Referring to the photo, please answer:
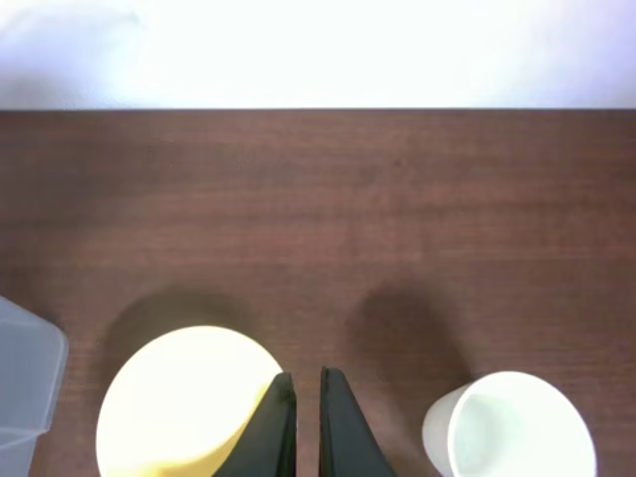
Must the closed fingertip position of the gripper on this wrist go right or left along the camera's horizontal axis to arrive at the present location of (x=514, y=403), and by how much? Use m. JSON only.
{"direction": "right", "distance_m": 0.125}

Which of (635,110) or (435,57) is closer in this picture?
(435,57)

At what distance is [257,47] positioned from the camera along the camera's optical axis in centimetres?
32.5

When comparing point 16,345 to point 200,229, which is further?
point 200,229

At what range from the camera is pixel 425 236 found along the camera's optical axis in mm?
353

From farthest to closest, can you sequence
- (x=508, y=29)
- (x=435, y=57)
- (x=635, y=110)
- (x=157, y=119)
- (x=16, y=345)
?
(x=635, y=110) → (x=157, y=119) → (x=435, y=57) → (x=508, y=29) → (x=16, y=345)

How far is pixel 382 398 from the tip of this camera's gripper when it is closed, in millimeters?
232

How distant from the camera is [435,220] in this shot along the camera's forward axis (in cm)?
35.8

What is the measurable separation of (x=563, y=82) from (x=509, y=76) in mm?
51

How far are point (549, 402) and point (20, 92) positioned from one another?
1.494 feet

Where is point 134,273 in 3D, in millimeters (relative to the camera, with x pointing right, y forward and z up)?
(-142, 325, -27)

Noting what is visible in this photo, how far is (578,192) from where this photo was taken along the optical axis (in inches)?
14.83

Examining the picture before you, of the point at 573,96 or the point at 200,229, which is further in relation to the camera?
the point at 573,96

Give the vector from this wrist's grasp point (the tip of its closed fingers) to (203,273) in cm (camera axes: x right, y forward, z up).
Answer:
(-8.4, 23.4, 0.7)

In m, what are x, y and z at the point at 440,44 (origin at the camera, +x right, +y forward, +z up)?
(0.093, 0.331, 0.148)

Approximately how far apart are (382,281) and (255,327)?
0.340 feet

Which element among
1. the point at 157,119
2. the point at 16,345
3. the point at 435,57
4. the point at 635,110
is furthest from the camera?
the point at 635,110

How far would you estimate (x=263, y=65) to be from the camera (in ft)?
1.123

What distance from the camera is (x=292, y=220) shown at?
1.144 ft

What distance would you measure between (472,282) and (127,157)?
30.3 centimetres

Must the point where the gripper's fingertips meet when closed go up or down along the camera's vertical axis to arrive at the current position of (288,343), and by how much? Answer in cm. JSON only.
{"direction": "down", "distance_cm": 4.3}

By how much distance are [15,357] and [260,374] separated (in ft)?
0.509

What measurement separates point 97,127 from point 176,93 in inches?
3.05

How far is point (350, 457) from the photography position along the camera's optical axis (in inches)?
2.40

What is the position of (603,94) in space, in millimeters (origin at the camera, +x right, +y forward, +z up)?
(255, 393, 128)

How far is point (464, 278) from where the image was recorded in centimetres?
34.2

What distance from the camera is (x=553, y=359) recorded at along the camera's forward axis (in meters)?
0.325
